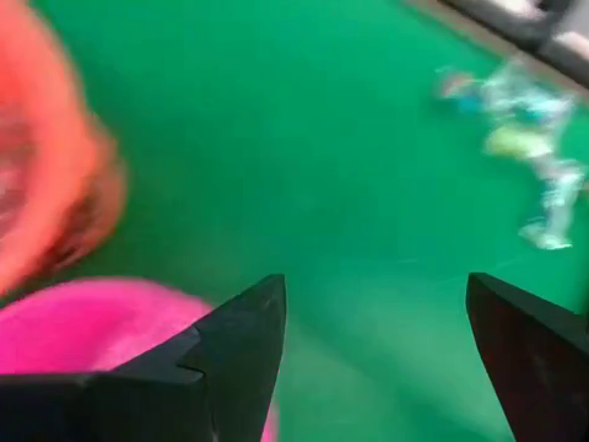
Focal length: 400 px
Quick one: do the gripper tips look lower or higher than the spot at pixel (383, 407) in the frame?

Higher.

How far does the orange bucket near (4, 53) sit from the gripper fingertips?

189 mm.

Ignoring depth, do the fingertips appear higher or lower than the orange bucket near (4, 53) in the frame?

Lower.

